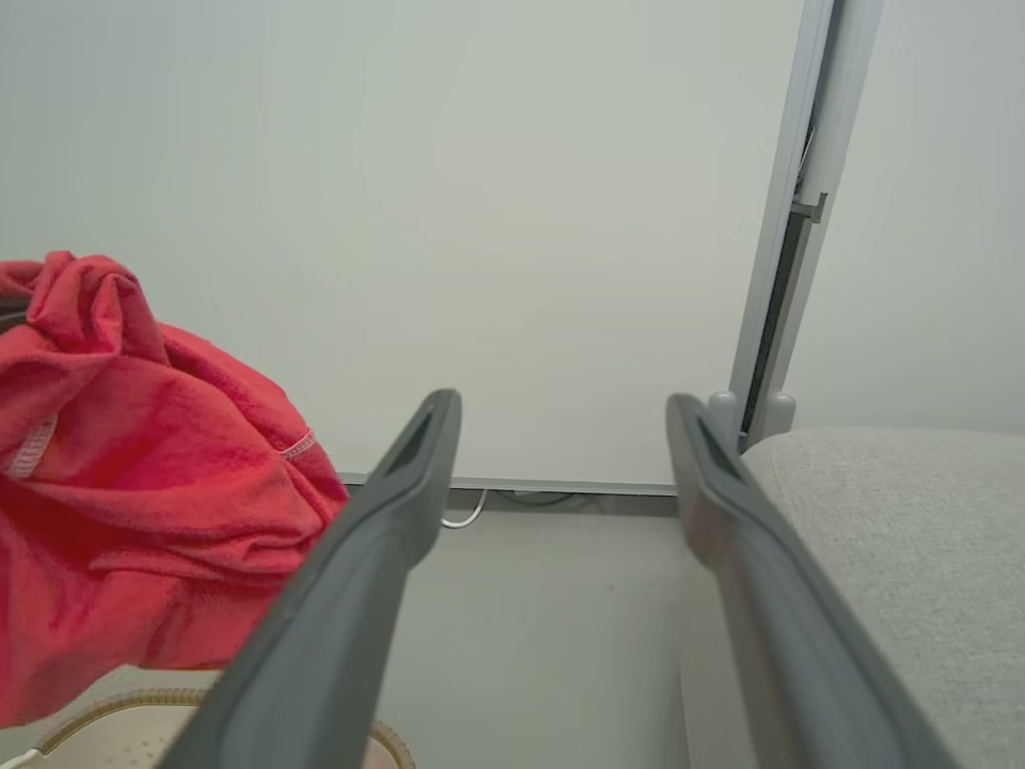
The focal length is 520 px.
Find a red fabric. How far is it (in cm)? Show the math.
Position in the image: (132, 543)
Edge pixels: (117, 264), (117, 665)
Span in the image = 665 - 264 = 401 px
Real span ≈ 14.4 cm
Depth = focal length × real span / span in the image = 520 × 14.4 / 401 = 18.7 cm
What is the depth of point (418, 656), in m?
0.612
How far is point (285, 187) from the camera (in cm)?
59.7
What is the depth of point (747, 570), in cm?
6.9
